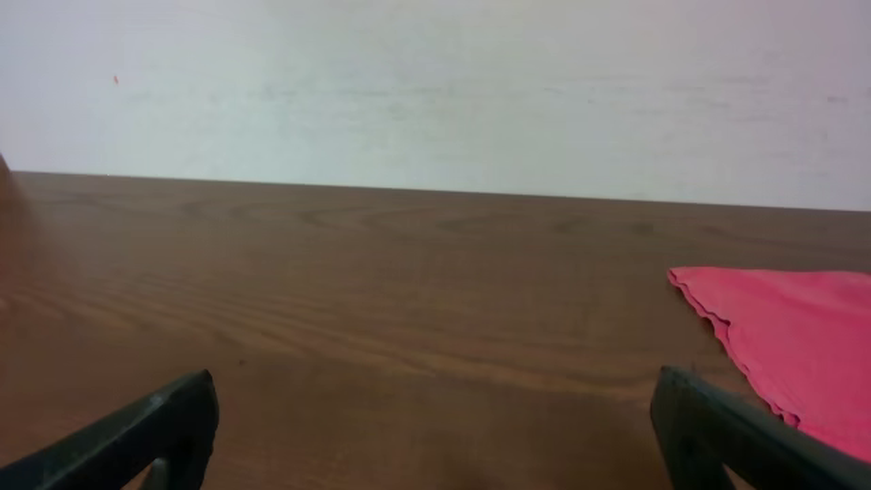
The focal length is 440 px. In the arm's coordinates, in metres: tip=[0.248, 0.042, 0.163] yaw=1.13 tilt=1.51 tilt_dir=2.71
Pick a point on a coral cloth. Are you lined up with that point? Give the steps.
Coral cloth: pixel (791, 317)
Going straight down, the gripper lands: below the picture
Error right in the picture ~ 0.284 m
Error up in the picture ~ 0.229 m
Picture right, in the arm's axes = (cos(yaw), sin(yaw)) = (cos(1.13), sin(1.13)) = (0.427, 0.904)
Picture up, in the arm's axes = (-sin(yaw), cos(yaw)) = (-0.904, 0.427)
Move = error right * picture right + error up * picture up = 0.284 * (0.427, 0.904) + 0.229 * (-0.904, 0.427) = (-0.086, 0.355) m
Goal = tip + move = (0.248, 0.042) + (-0.086, 0.355) = (0.162, 0.397) m
Distance to move = sqrt((-0.086)**2 + 0.355**2) = 0.365 m
Lined up (within 0.02 m)? 0.365 >= 0.02, so no
